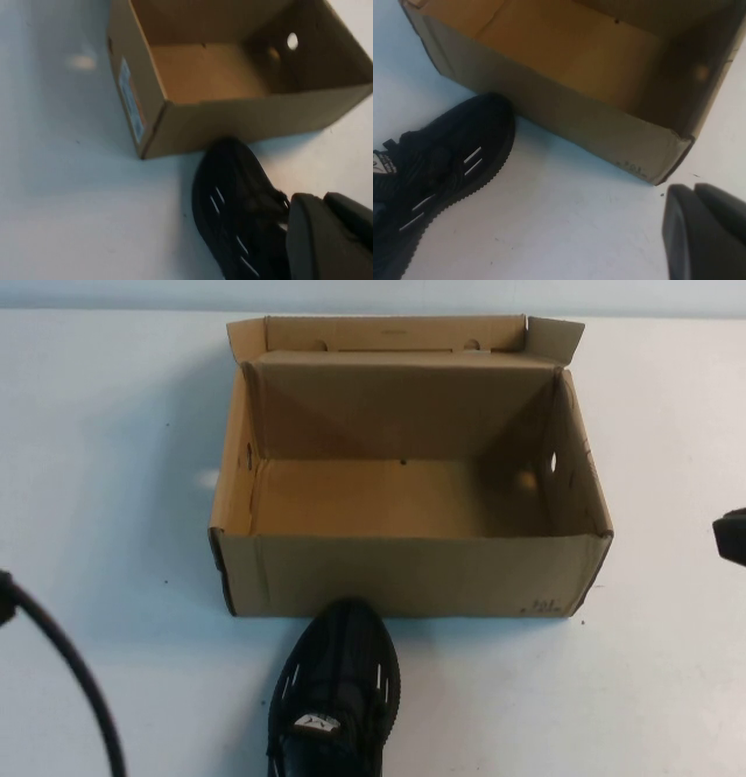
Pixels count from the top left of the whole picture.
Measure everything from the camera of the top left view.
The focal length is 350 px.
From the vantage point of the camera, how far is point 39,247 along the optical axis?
0.36 meters

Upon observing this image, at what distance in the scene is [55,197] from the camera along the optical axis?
15.46 inches

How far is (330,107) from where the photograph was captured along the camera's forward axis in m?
0.48

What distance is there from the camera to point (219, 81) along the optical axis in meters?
0.56

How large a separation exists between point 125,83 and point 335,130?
1.137 feet

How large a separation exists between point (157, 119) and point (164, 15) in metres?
0.22

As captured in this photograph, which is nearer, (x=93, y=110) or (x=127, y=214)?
(x=127, y=214)

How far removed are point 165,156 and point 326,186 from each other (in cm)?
23.8

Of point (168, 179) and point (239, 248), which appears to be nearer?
point (239, 248)

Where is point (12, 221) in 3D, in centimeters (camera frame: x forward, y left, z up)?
(36.7, 17.7, -7.6)

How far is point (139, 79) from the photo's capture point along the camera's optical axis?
0.40 meters

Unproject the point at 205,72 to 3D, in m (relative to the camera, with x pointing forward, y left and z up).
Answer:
(0.559, -0.032, 0.119)

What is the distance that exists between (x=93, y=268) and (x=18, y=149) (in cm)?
16.2

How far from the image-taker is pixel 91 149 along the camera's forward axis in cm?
43.6

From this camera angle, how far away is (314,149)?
0.54 metres

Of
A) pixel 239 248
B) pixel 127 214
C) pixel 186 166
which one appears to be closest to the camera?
pixel 239 248

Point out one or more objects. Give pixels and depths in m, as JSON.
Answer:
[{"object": "box", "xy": [233, 122], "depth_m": 0.429}, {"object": "shoe", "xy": [233, 198], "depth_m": 0.390}]

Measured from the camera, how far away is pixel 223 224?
382 millimetres
